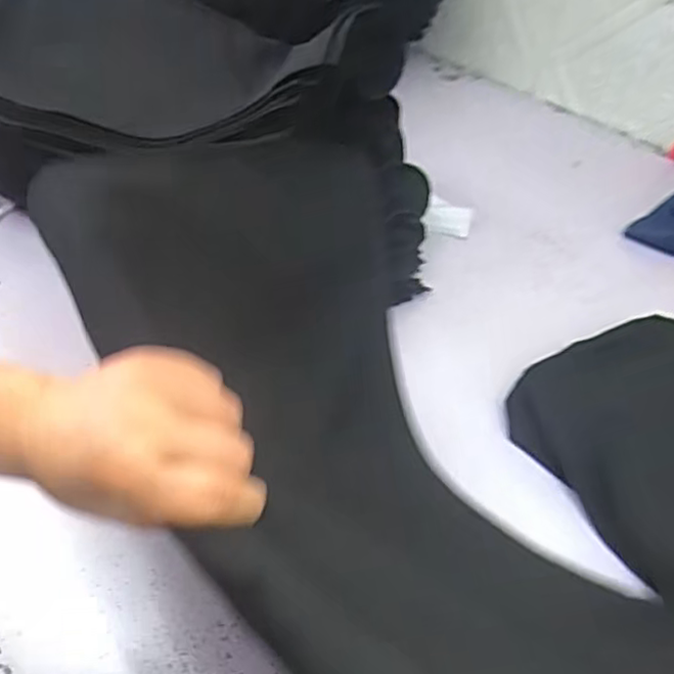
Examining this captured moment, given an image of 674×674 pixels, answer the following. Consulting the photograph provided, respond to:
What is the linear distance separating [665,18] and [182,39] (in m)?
0.78

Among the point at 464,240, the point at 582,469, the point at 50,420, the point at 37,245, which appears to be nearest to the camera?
the point at 50,420

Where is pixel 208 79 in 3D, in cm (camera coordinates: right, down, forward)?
(-18.6, -34.8, 92.2)

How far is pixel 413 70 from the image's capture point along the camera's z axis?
1443 millimetres

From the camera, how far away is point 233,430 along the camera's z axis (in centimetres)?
29.0

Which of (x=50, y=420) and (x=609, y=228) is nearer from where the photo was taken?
(x=50, y=420)

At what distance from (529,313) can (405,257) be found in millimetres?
171

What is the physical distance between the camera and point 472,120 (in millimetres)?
1250

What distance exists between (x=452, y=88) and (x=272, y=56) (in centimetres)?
53.6

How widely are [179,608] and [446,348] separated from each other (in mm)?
426

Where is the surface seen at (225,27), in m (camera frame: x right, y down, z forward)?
(-0.160, -0.408, 0.912)

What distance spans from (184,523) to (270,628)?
0.187ft

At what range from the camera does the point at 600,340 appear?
2.510 feet

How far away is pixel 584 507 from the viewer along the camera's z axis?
64.7 centimetres

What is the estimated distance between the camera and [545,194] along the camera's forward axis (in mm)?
1066

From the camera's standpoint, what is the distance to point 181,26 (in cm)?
86.8

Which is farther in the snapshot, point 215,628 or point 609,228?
point 609,228

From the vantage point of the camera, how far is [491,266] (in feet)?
3.00

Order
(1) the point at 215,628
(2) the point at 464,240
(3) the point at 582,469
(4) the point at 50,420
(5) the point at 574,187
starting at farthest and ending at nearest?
(5) the point at 574,187 → (2) the point at 464,240 → (3) the point at 582,469 → (1) the point at 215,628 → (4) the point at 50,420

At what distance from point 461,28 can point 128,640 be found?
1.27m

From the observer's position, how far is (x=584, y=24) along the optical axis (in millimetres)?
1292

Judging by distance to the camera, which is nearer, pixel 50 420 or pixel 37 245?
pixel 50 420

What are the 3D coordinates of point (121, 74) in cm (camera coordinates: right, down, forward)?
(-30.0, -35.3, 88.9)
